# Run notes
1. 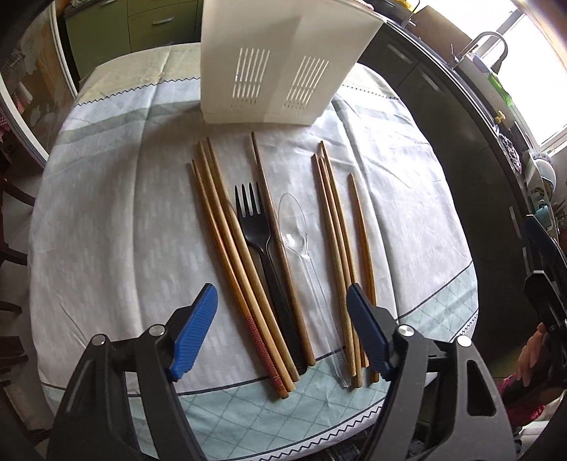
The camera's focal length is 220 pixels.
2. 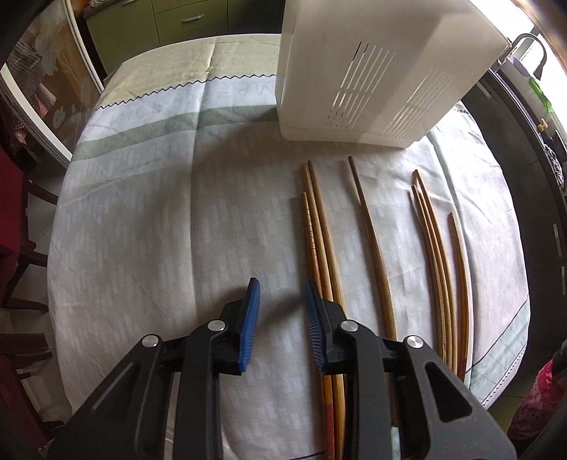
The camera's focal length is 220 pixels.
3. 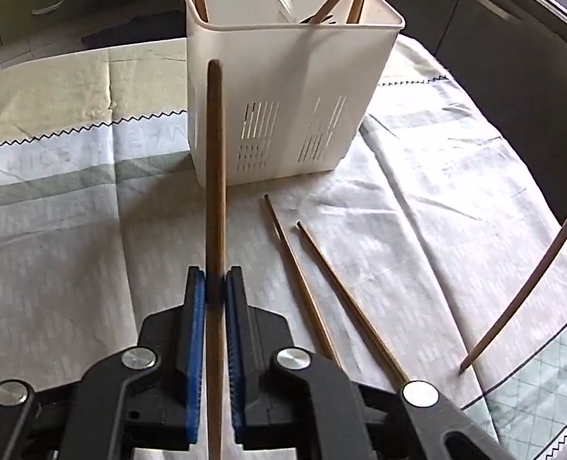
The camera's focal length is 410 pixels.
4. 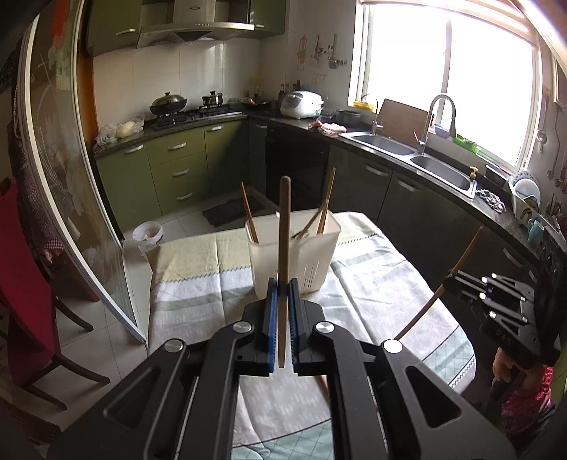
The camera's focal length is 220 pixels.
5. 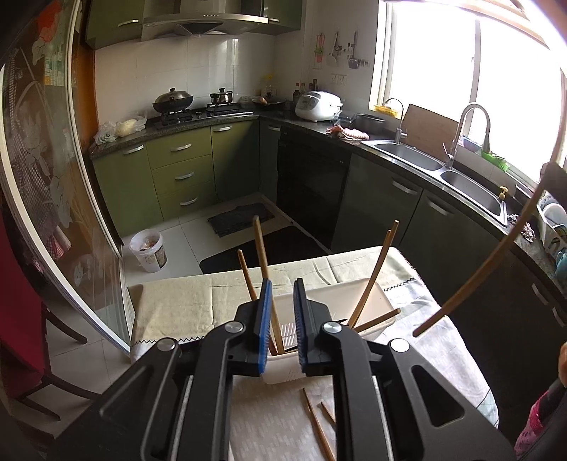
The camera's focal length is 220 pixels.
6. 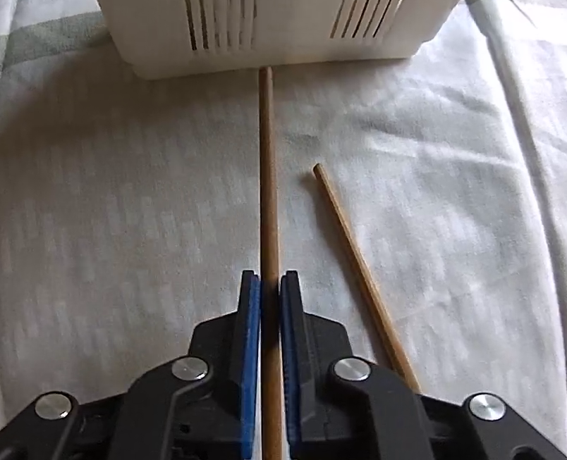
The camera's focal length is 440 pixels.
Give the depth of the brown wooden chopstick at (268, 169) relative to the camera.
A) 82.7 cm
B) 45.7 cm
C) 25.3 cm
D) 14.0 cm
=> D
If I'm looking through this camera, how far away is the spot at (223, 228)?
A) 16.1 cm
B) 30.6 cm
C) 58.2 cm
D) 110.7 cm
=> A
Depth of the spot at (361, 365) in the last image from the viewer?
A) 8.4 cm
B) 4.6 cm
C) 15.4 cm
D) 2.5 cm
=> A
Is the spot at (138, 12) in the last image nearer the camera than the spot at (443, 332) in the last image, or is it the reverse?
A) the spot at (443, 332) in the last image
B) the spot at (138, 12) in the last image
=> B
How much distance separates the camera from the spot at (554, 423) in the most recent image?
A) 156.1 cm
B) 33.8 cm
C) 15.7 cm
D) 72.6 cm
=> C
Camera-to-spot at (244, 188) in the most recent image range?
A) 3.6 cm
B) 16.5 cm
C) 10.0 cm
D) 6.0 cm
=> B
